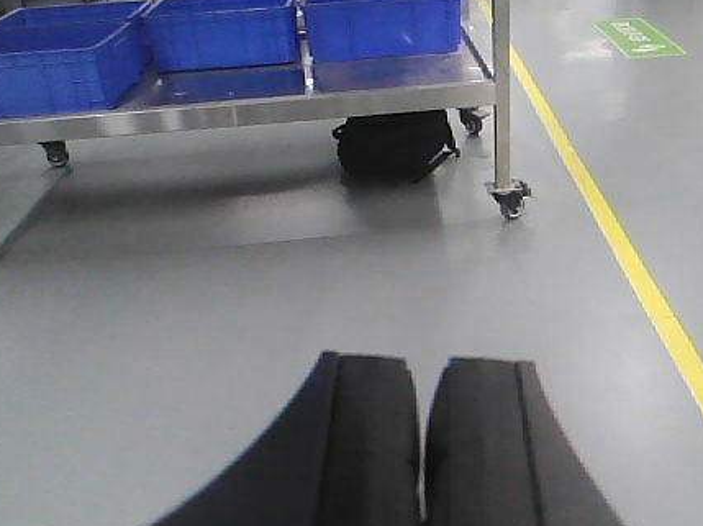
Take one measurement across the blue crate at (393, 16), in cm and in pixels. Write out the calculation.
Physical size ≈ 43.6 cm
Opposite edges: (306, 23), (461, 12)
Size in pixels = √((461 - 306)² + (23 - 12)²) = 155 px
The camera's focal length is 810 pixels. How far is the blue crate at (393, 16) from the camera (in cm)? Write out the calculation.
Depth = focal length · physical size / size in pixels = 810 · 43.6 / 155 = 227.8 cm
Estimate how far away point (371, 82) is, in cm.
206.1
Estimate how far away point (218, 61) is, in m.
2.302
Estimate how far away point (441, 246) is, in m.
2.052
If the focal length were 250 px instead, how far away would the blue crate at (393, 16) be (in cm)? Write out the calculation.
Depth = focal length · physical size / size in pixels = 250 · 43.6 / 155 = 70.3 cm
